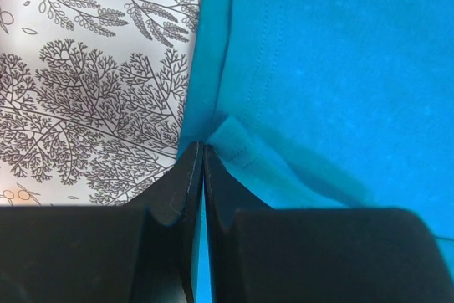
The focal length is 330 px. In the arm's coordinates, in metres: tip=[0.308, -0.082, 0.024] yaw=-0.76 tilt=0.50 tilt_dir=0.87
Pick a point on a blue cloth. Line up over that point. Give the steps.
Blue cloth: at (334, 85)
Going straight down, the gripper lands at: (202, 142)
Gap right in the picture: about 0.058 m
Gap up in the picture: about 0.029 m
Picture right, in the arm's axes = (cos(yaw), sin(yaw)) = (cos(-0.76), sin(-0.76)) = (0.725, -0.689)
Picture up, in the arm's axes = (-sin(yaw), cos(yaw)) = (0.689, 0.725)
Move = gap right * picture right + gap up * picture up = 0.058 * (0.725, -0.689) + 0.029 * (0.689, 0.725) = (0.062, -0.019) m
Target = tip + move = (0.308, -0.082) + (0.062, -0.019) = (0.370, -0.101) m
Distance to move = sqrt(0.062^2 + (-0.019)^2) = 0.065 m
Already lined up (within 0.02 m)? 0.065 >= 0.02, so no
